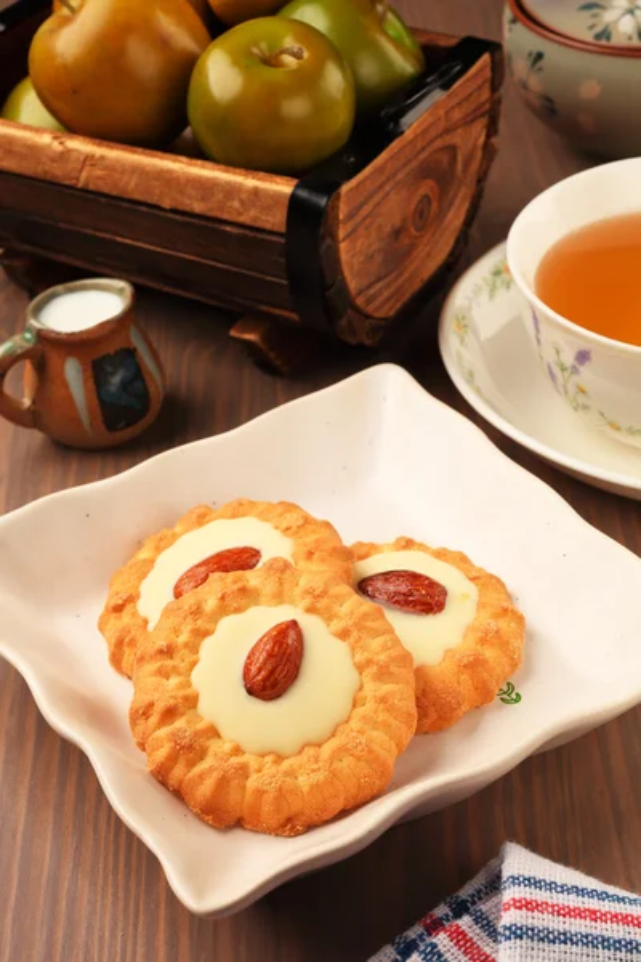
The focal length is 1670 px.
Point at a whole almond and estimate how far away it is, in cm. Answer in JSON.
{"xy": [406, 592], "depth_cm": 44.2}
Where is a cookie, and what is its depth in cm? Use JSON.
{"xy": [274, 698], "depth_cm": 41.1}
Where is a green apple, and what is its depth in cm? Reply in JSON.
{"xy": [271, 97], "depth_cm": 50.2}
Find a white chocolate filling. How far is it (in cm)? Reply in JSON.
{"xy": [289, 709], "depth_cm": 41.0}
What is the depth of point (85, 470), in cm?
53.8
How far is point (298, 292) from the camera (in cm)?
51.1
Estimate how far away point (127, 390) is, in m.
0.530
